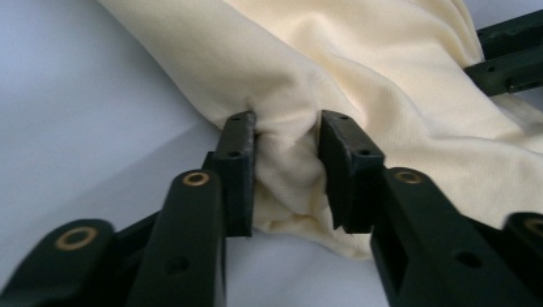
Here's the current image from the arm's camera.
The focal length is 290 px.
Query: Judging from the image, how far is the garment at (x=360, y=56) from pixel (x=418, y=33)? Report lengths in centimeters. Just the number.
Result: 4.5
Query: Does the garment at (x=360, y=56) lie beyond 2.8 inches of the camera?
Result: yes
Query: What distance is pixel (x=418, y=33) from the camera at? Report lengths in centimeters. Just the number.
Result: 16.8
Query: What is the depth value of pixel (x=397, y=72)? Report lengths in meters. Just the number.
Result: 0.162
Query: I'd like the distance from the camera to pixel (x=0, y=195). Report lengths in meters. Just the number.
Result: 0.101
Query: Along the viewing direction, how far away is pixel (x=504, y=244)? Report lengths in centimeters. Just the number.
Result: 6.4
